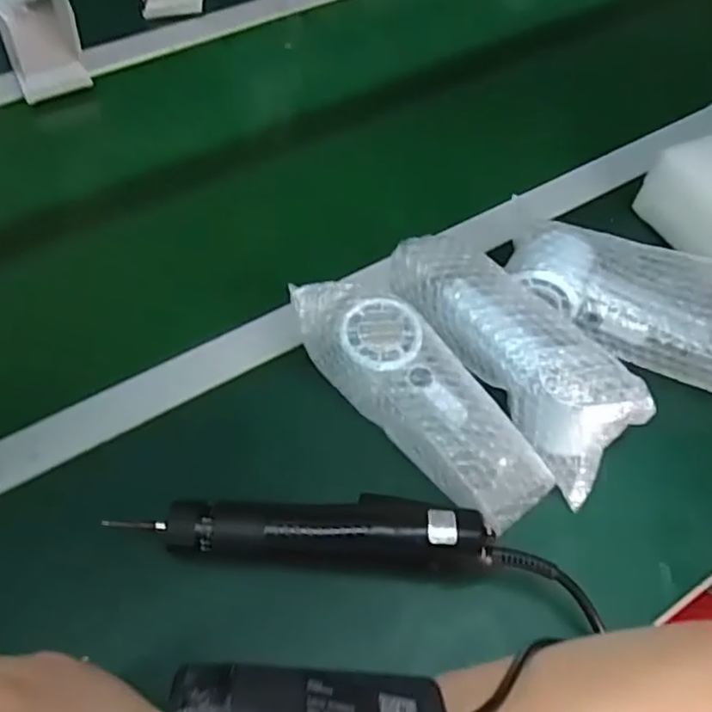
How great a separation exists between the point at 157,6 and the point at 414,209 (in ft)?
1.42

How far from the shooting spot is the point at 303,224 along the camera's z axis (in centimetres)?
96.1

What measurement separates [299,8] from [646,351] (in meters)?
0.65

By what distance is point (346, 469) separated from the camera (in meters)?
0.43

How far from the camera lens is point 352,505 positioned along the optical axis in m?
0.41

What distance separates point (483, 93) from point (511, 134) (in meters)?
0.07

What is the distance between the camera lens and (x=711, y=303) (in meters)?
0.46

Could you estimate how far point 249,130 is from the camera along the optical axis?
0.89 m

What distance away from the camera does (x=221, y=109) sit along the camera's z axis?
84.8cm

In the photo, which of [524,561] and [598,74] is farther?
[598,74]

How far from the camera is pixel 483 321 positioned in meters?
0.43

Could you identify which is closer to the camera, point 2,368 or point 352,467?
point 352,467

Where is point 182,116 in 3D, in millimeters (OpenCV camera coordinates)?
(-226, -312, 826)

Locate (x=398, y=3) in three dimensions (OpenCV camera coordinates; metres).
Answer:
(0.059, -0.487, 0.877)

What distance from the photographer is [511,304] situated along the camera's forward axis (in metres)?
0.43

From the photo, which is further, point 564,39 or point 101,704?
point 564,39

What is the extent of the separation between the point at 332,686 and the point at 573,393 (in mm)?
291

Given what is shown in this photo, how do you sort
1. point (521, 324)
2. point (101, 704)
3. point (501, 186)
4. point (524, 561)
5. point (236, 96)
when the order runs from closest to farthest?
1. point (101, 704)
2. point (524, 561)
3. point (521, 324)
4. point (236, 96)
5. point (501, 186)

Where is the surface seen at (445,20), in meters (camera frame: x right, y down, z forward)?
(0.127, -0.473, 0.893)

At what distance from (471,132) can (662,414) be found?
1.884 ft

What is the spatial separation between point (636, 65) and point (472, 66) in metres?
0.23

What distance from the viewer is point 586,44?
910 millimetres

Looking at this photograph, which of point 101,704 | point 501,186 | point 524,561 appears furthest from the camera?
point 501,186
